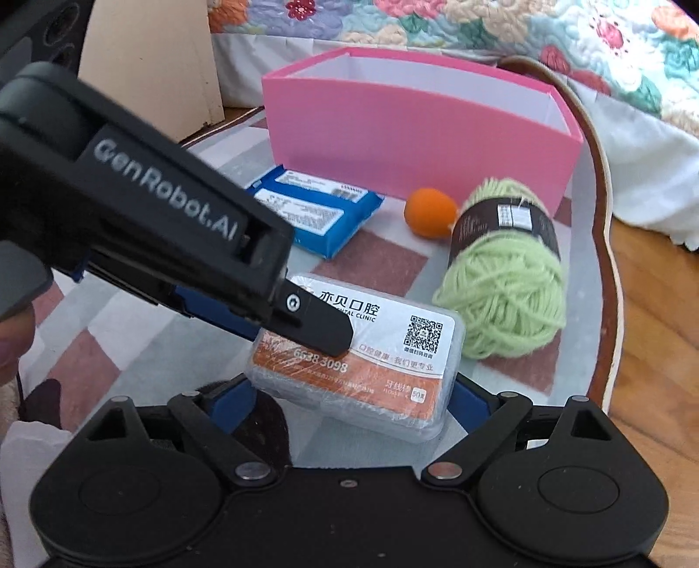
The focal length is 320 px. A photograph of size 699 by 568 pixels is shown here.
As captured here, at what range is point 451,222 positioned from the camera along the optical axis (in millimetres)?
235

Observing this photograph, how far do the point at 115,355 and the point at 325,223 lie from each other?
0.186 meters

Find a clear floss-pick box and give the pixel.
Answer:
[362,372]

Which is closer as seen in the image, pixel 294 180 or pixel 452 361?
pixel 452 361

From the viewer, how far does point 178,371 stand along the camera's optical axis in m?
0.187

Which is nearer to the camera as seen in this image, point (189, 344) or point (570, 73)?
point (189, 344)

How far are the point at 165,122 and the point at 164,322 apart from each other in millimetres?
339

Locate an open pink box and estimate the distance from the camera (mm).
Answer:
(415,144), 239 mm

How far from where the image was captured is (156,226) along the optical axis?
0.047 metres

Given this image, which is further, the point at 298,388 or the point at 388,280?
the point at 388,280

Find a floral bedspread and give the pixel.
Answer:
(480, 26)

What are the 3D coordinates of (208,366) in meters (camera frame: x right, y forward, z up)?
(-0.088, 0.190, -0.040)

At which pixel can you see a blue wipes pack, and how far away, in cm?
(315, 214), 24.3 cm

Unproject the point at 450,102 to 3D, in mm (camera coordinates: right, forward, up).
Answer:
(75, 198, 148)

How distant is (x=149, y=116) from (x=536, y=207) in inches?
18.40

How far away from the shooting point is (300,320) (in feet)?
0.338

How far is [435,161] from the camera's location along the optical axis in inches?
9.60

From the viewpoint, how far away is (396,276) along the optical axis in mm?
235

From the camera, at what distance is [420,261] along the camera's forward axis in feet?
0.800

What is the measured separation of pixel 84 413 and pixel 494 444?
242mm

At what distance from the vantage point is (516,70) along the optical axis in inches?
12.79

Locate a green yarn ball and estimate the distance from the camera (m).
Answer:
(502, 279), 0.142 m

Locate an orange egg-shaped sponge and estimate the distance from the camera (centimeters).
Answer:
(430, 212), 23.6 centimeters
